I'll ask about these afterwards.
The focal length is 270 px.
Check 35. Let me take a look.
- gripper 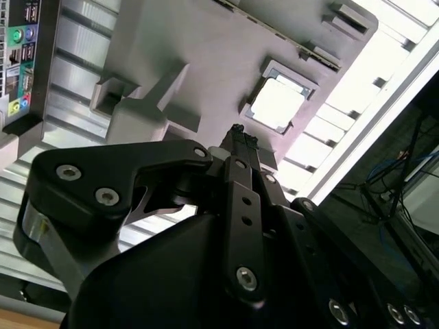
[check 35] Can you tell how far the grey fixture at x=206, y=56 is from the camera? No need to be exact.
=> 0.26 m.
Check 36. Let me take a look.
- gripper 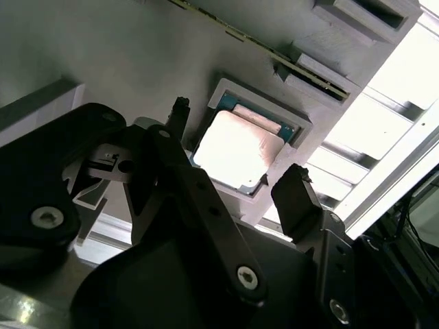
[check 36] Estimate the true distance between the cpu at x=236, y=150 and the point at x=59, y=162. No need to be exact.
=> 0.10 m.
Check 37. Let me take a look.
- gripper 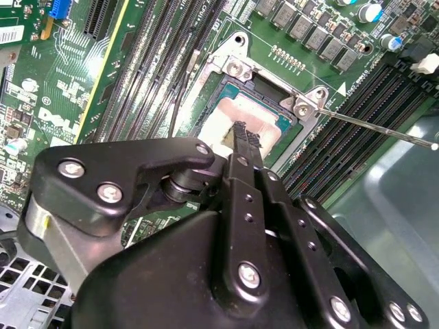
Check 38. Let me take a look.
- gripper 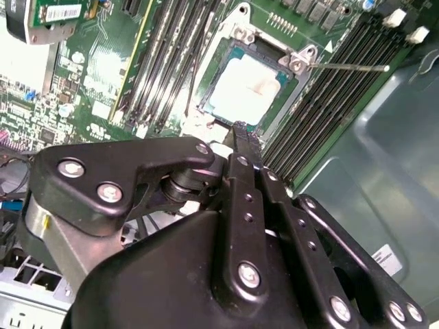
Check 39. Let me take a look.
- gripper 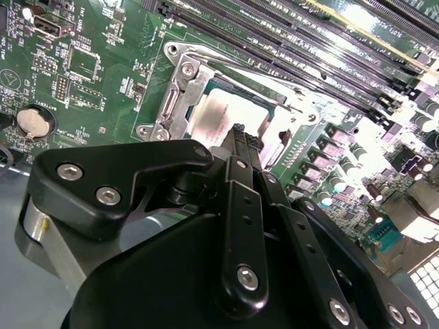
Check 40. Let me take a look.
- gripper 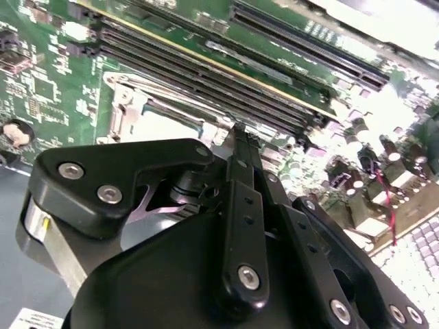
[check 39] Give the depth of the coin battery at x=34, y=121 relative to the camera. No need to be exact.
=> 0.17 m.
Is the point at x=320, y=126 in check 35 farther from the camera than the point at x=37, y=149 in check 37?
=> Yes.
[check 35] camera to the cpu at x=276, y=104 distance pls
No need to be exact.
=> 0.27 m.
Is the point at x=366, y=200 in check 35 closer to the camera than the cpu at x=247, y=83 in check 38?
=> No.
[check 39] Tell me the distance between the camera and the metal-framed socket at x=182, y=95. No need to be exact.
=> 0.16 m.
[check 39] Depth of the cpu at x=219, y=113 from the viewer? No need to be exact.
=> 0.16 m.
